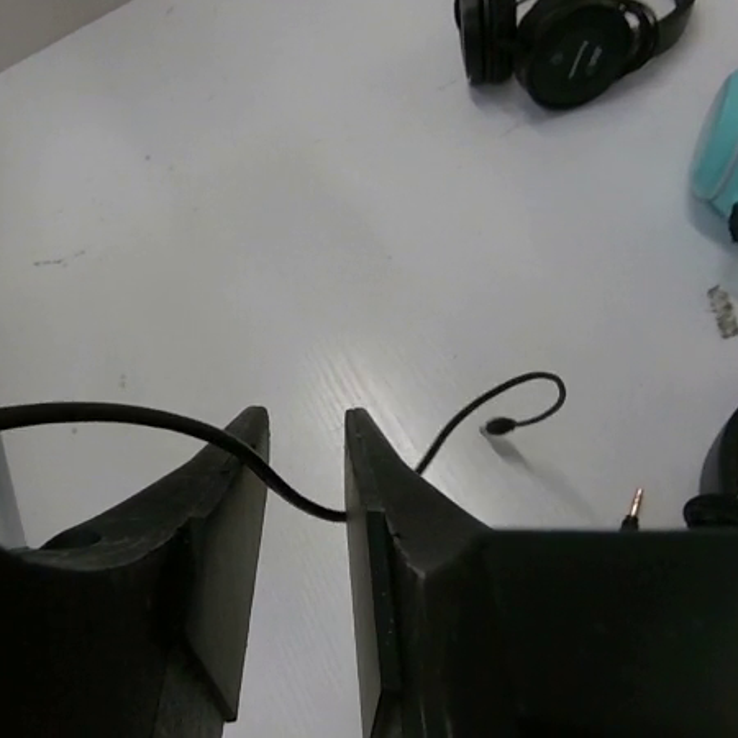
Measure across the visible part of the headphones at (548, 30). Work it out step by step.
True span ≈ 14.4 cm
Opposite edges: (460, 30), (683, 30)
Apparent span = 683 - 460 = 223 px
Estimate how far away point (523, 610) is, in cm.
3.1
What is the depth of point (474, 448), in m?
0.323
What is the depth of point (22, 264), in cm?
46.4
